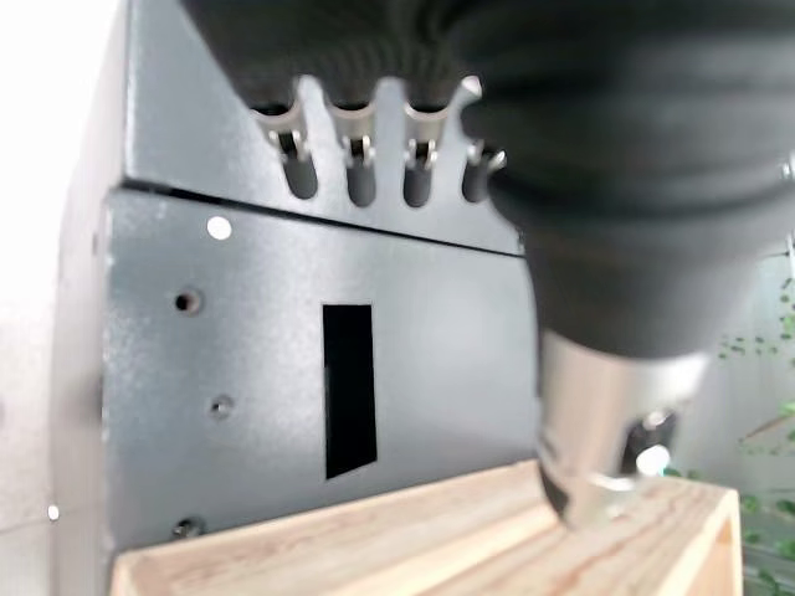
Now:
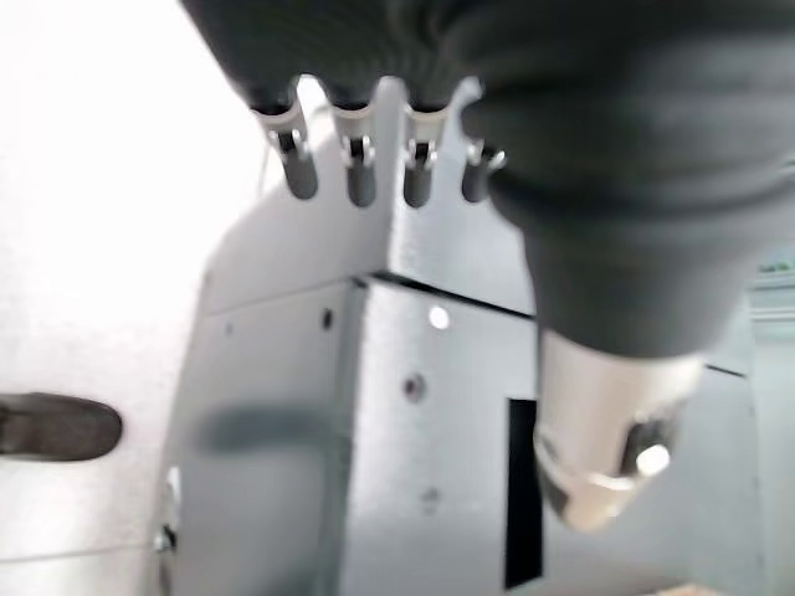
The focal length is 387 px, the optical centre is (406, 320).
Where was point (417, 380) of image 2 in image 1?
[192, 294]
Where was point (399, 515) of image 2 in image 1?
[180, 426]
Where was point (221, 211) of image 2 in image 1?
[68, 160]
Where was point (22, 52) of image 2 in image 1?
out of view
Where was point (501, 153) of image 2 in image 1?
on the gripper
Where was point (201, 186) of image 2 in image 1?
[38, 133]
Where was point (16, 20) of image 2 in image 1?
out of view
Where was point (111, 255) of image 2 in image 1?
out of view
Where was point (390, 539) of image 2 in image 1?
[170, 449]
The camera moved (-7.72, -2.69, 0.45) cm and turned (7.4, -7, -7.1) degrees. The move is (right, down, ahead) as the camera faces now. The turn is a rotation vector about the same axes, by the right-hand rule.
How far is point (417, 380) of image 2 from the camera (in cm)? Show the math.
In image 1: (192, 294)
Lens distortion: small
With the camera's turn undone = (192, 294) rotated by (-7.4, 7, 7.1) degrees = (252, 322)
Shift in x = 252 - 417 = -165 px
Pixels from centre = 252 - 406 = -154 px
Depth = (focal length × move right - pixels from centre × move ahead) / shift = (387 × (-7.72) - (-154) × 0.45) / (-165) = (-2987.64 - (-69.3)) / (-165) = -2918.34 / (-165) = 17.7 cm
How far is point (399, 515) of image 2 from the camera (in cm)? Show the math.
In image 1: (180, 426)
Lens distortion: small
With the camera's turn undone = (180, 426) rotated by (-7.4, 7, 7.1) degrees = (218, 447)
Shift in x = 218 - 399 = -181 px
Pixels from centre = 218 - 406 = -188 px
Depth = (focal length × move right - pixels from centre × move ahead) / shift = (387 × (-7.72) - (-188) × 0.45) / (-181) = (-2987.64 - (-84.6)) / (-181) = -2903.04 / (-181) = 16.0 cm
